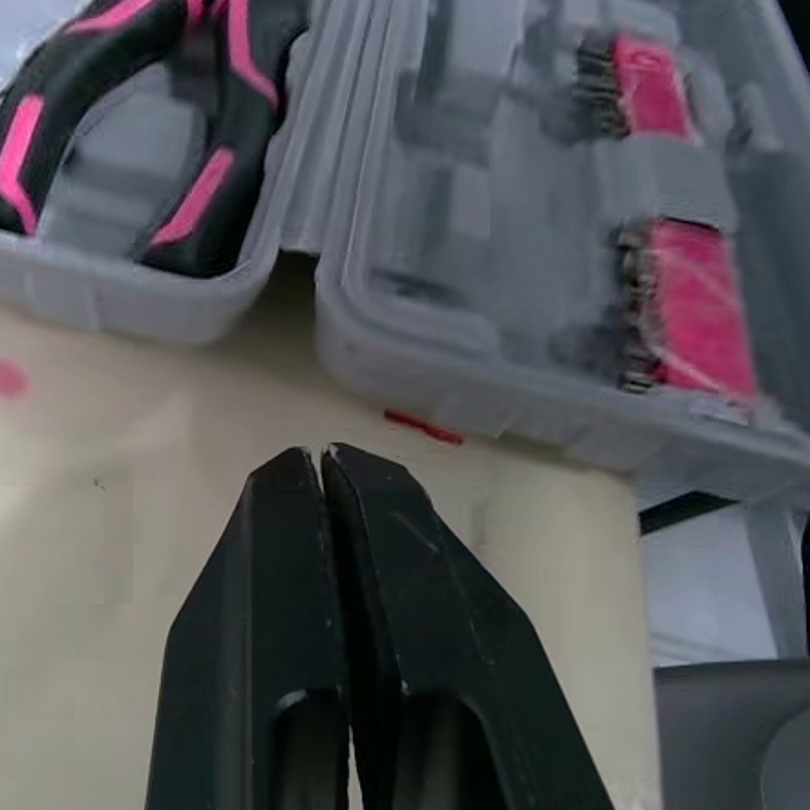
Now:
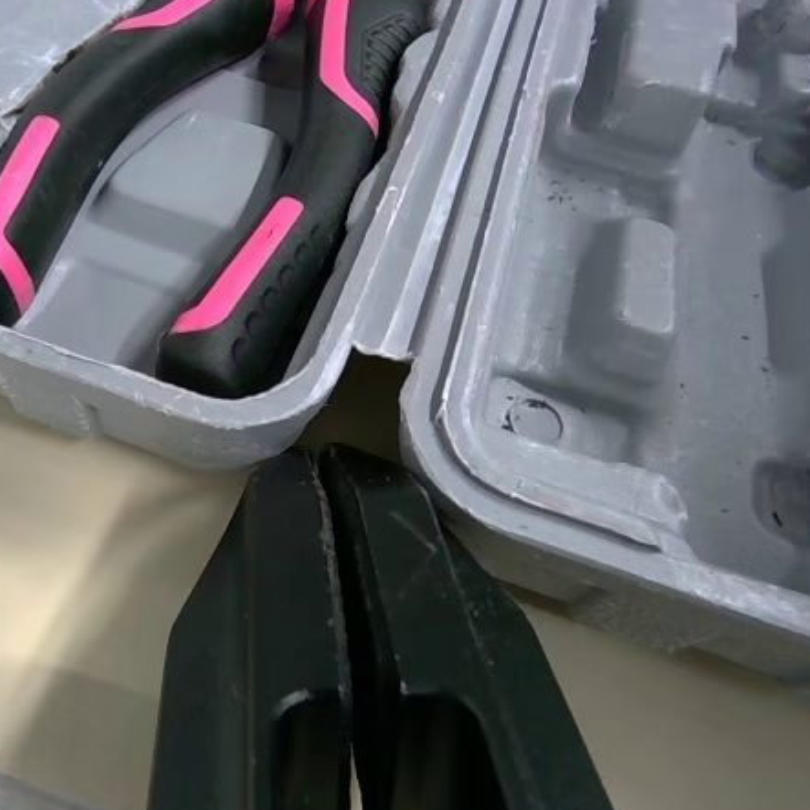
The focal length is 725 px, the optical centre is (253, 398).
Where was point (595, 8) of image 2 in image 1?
[426, 14]
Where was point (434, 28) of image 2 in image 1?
[310, 28]
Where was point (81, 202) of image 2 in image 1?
[58, 162]
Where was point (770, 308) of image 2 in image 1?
[555, 225]
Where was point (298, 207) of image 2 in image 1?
[231, 153]
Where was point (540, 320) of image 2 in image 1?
[400, 237]
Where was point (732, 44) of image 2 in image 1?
[521, 43]
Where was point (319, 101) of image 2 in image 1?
[232, 81]
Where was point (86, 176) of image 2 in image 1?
[63, 141]
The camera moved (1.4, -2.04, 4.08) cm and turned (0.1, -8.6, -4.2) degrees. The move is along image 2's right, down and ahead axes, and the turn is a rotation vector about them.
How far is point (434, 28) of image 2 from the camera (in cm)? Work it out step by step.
Match in image 1: (310, 28)
Lens distortion: small
With the camera's turn undone = (310, 28) rotated by (-0.1, 8.6, 4.2) degrees = (449, 29)
Disparity in x = 449 − 434 = 15 px
Pixels from centre = 449 − 253 = 196 px
Depth = (focal length × move right − pixels from centre × move ahead) / disparity = (725 × 1.4 − 196 × 4.08) / 15 = (1015 − 799.68) / 15 = 215.32 / 15 = 14.4 cm
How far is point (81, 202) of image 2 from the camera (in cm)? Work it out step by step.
Match in image 1: (58, 162)
Lens distortion: small
With the camera's turn undone = (58, 162) rotated by (-0.1, 8.6, 4.2) degrees = (188, 160)
Disparity in x = 188 − 81 = 107 px
Pixels from centre = 188 − 253 = -65 px
Depth = (focal length × move right − pixels from centre × move ahead) / disparity = (725 × 1.4 − (-65) × 4.08) / 107 = (1015 − (-265.2)) / 107 = 1280.2 / 107 = 12.0 cm
